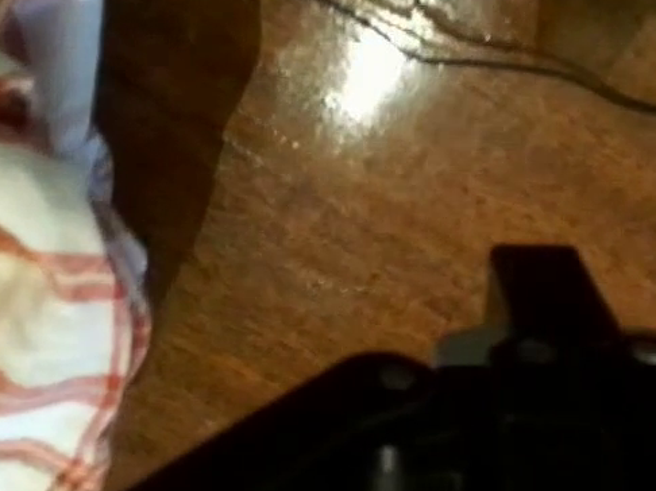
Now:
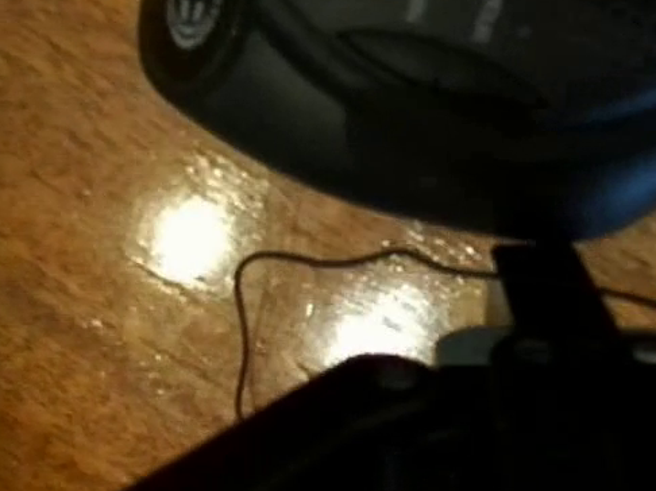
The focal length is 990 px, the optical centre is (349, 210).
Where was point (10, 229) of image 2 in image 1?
out of view
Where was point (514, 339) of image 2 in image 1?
on the gripper
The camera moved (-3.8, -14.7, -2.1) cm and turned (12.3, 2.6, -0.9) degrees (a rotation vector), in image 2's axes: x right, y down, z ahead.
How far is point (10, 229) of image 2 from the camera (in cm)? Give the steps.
Match in image 1: out of view, so can't triangulate
Depth by eye ≈ 21.0 cm
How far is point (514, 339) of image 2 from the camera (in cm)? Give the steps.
Match in image 1: it moves with the camera, so can't triangulate
Depth by eye ≈ 13.2 cm
